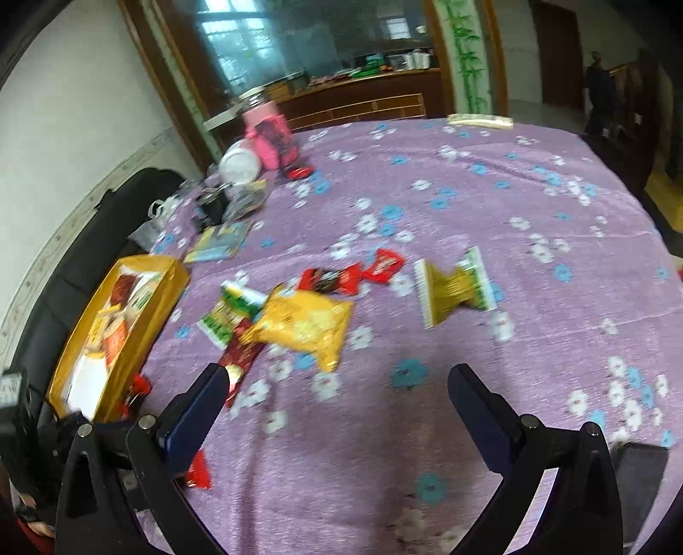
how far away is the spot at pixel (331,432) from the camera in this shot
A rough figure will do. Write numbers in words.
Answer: seventeen centimetres
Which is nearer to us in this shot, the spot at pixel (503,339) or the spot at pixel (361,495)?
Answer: the spot at pixel (361,495)
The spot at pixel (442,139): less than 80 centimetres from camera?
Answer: yes
